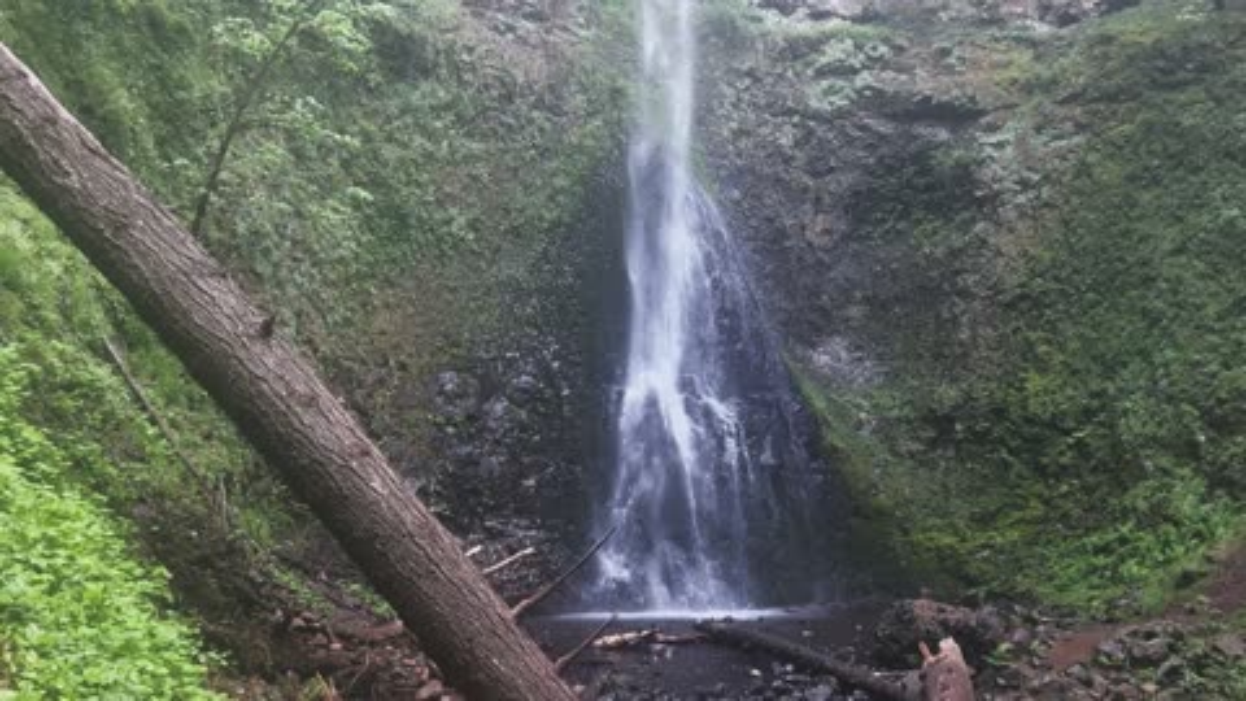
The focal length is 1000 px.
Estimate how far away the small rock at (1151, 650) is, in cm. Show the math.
Edge pixels: (1128, 658), (1172, 648)
True size: about 34.9 cm
Size in the image = sqrt((1172 - 1128)^2 + (658 - 648)^2) = 45 px
Distance = focal length * true size / size in the image = 1000 * 34.9 / 45 = 775.6 cm
